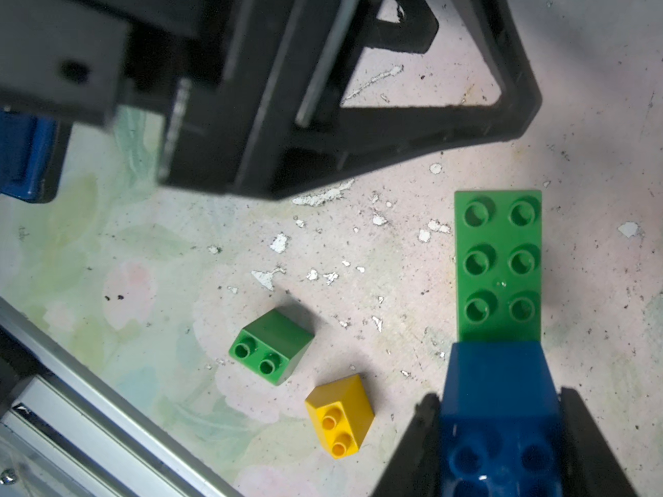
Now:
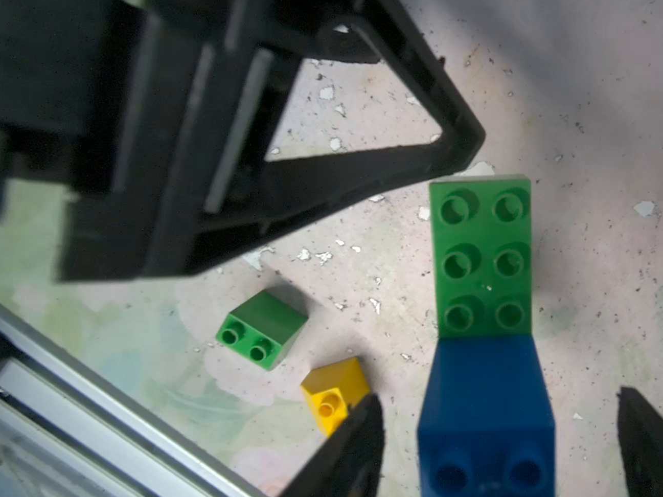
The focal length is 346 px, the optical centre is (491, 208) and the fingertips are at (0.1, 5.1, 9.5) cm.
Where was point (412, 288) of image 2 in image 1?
[412, 306]
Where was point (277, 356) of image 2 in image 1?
[284, 372]
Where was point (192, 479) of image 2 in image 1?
out of view
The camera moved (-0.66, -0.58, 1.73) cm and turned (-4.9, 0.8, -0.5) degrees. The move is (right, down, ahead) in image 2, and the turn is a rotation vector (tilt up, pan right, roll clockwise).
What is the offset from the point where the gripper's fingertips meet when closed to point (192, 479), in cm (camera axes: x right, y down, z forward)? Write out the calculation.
In image 1: out of view, so can't triangulate
Depth by eye: about 23.0 cm
Right of the camera: about -20.0 cm
Down from the camera: about 16.8 cm
From the fingertips = (right, down, depth) - fingertips = (-20.0, 16.8, 23.0) - (0.1, 5.1, 9.5) = (-20.1, 11.7, 13.5) cm
Would the fingertips close on that exact spot? no
